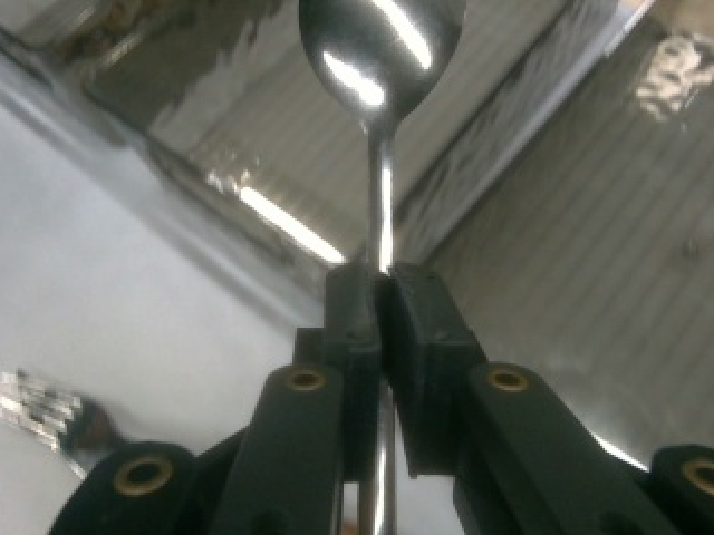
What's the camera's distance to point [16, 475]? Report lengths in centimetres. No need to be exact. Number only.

22

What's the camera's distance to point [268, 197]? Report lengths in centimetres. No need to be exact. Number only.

26

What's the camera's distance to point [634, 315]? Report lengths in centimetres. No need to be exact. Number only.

22

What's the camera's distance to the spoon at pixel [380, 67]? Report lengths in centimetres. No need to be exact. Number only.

9

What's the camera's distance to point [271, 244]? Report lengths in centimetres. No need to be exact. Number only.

22

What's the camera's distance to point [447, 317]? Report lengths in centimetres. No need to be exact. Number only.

8

